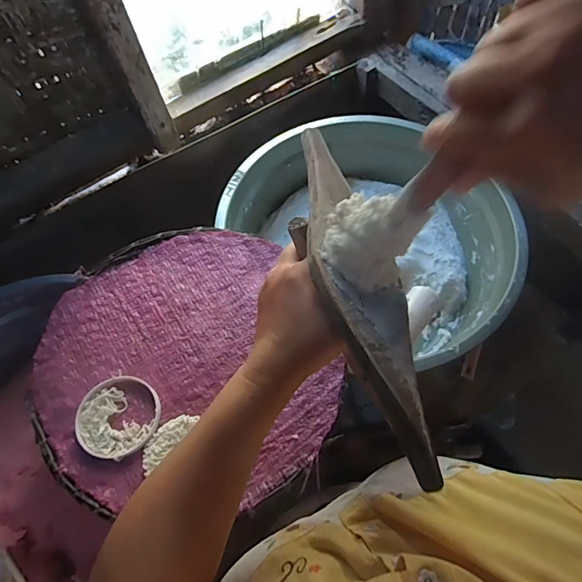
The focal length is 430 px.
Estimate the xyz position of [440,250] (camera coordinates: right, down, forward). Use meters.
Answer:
(0.240, -0.065, 0.694)

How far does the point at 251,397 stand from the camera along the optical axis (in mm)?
281

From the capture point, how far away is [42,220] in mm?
816

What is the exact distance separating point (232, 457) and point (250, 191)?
457mm

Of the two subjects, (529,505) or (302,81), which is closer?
(529,505)

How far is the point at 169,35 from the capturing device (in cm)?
69.0

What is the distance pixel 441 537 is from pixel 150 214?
0.82 metres

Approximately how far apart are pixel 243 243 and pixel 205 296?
86 mm

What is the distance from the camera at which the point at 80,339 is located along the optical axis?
0.52m

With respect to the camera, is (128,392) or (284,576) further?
(128,392)

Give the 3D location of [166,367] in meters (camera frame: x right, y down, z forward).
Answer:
(-0.145, 0.090, 0.504)

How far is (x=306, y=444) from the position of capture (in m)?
0.45

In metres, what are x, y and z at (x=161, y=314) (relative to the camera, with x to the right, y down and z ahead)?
(-0.161, 0.029, 0.536)

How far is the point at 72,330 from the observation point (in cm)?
52.3

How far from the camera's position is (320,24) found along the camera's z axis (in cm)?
82.1

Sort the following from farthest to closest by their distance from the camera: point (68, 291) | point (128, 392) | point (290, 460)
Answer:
1. point (68, 291)
2. point (128, 392)
3. point (290, 460)

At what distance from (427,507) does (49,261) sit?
81.1 centimetres

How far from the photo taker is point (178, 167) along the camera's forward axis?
888mm

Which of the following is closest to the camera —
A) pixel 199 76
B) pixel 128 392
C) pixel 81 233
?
pixel 128 392

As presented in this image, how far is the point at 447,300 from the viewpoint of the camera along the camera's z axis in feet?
2.23

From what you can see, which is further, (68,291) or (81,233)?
(81,233)

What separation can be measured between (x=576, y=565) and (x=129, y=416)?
41.5 cm

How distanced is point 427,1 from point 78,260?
0.84 m
